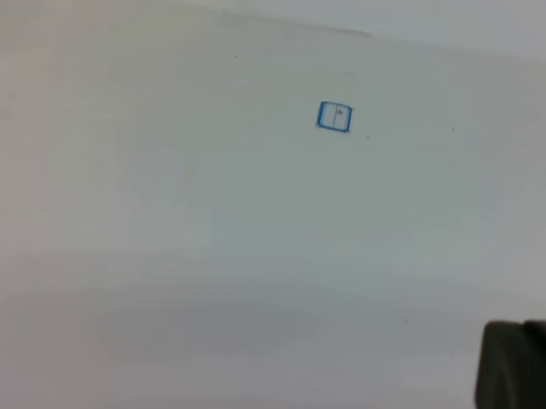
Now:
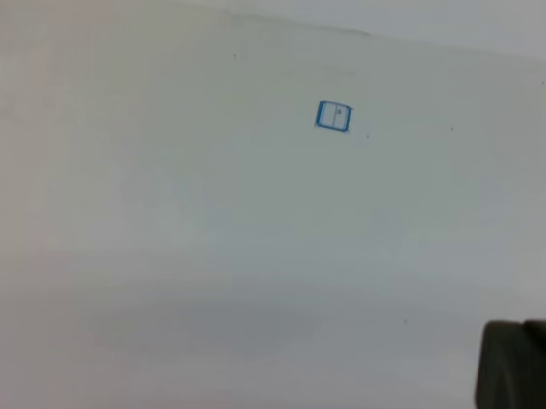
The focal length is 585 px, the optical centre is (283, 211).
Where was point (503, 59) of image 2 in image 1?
[503, 59]
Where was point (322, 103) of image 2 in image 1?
[323, 104]
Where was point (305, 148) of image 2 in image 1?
[305, 148]
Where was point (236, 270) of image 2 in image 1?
[237, 271]
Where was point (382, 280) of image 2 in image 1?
[382, 281]
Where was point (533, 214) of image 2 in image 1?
[533, 215]
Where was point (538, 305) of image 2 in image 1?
[538, 306]
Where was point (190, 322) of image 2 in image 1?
[191, 323]
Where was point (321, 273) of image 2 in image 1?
[322, 274]
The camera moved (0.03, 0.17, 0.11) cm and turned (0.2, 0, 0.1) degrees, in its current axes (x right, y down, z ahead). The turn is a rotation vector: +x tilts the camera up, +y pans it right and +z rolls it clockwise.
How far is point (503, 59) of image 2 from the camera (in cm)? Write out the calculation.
Match in image 1: (503, 59)
Lens distortion: small
Corrected for the turn = (503, 59) rotated by (-0.2, 0, -0.1) degrees = (503, 61)
Disparity in y = 61 − 59 = 2 px, too small to triangulate
Estimated depth ≈ 59.9 cm
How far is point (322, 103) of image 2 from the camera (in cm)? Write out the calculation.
Match in image 1: (323, 104)
Lens distortion: small
Corrected for the turn = (323, 104) rotated by (-0.2, 0, -0.1) degrees = (323, 106)
Disparity in y = 106 − 103 = 3 px, too small to triangulate
Estimated depth ≈ 47.7 cm
